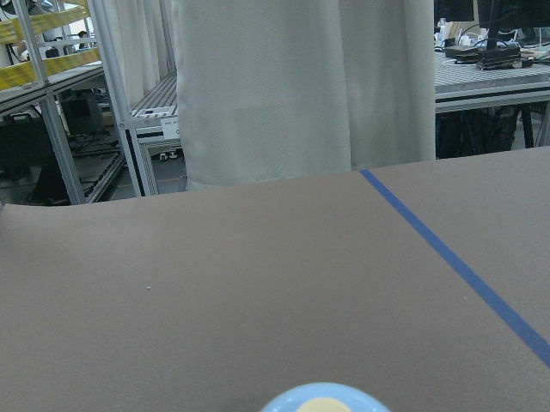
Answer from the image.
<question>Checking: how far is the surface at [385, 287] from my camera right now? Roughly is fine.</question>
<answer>254 mm</answer>
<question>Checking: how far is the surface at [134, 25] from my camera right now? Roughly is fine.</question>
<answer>1222 mm</answer>
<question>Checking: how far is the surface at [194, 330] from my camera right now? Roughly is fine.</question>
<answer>234 mm</answer>
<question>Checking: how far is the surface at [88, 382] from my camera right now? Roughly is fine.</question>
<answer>206 mm</answer>
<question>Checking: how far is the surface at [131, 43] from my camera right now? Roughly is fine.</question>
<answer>1158 mm</answer>
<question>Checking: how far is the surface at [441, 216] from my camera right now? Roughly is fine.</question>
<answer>331 mm</answer>
